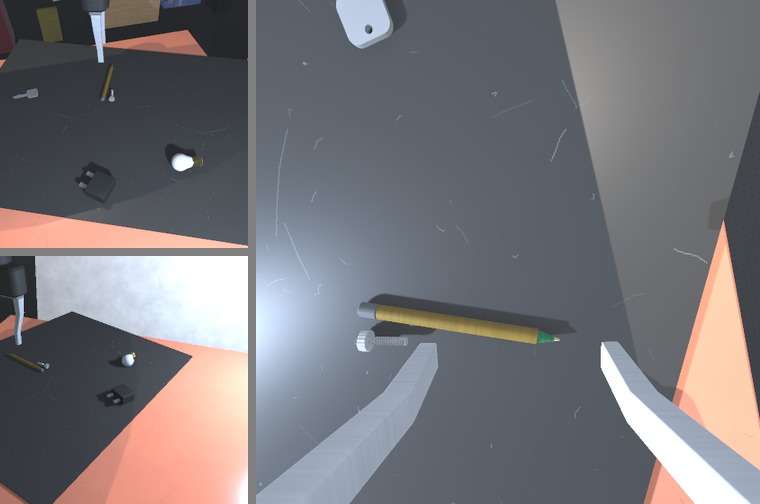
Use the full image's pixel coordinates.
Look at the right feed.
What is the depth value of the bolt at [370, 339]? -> ~0.180 metres
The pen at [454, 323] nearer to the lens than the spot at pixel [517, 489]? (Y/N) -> Y
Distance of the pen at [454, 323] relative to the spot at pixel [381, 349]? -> ~0.054 metres
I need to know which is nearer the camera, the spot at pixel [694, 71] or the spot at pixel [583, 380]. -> the spot at pixel [694, 71]
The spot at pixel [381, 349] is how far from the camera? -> ~0.190 metres
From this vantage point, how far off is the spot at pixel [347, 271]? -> ~0.180 metres
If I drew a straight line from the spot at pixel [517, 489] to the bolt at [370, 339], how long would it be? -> ~0.138 metres
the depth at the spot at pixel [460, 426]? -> ~0.197 metres
